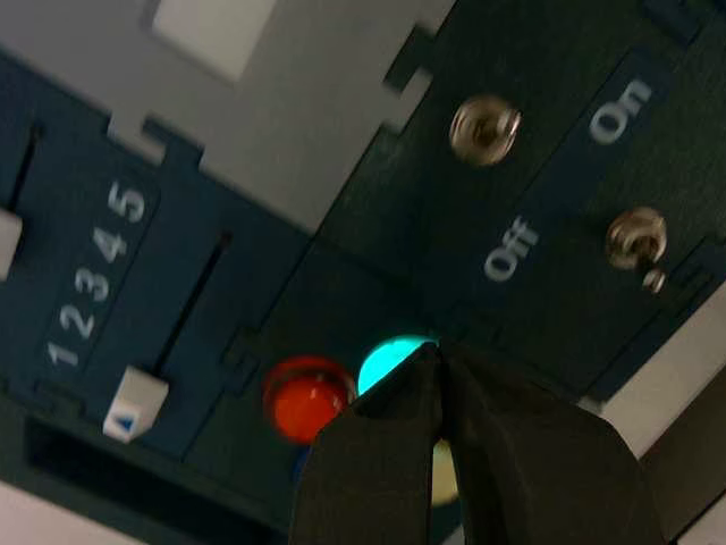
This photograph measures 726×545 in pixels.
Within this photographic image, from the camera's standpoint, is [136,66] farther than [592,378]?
No

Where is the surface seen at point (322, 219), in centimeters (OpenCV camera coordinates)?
(-1.1, -1.5, 14.3)

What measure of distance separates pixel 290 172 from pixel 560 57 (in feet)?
0.252

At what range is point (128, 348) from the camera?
0.543ft

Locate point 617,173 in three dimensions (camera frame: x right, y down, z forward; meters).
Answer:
(0.070, -0.027, 0.129)

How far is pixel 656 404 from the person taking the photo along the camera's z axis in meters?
0.241

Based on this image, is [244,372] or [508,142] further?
[244,372]

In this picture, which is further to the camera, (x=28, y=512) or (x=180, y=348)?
(x=28, y=512)

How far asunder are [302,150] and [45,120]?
0.228ft

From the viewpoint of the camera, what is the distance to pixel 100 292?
0.520 feet

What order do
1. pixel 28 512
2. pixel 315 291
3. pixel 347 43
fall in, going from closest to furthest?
pixel 347 43
pixel 315 291
pixel 28 512

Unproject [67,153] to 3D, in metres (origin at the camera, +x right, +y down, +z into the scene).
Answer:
(-0.081, -0.033, 0.142)

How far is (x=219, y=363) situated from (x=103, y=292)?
41mm

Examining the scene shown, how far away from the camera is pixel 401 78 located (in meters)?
0.126

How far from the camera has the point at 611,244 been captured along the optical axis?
0.135 metres

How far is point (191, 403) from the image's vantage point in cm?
17.2

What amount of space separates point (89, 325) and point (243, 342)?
0.049 meters

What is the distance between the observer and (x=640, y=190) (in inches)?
5.12

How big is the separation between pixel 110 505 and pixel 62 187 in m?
0.123

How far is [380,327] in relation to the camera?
0.154 metres

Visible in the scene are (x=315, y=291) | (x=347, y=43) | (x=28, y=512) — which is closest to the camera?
(x=347, y=43)

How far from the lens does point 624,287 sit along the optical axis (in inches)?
5.56

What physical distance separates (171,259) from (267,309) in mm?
32
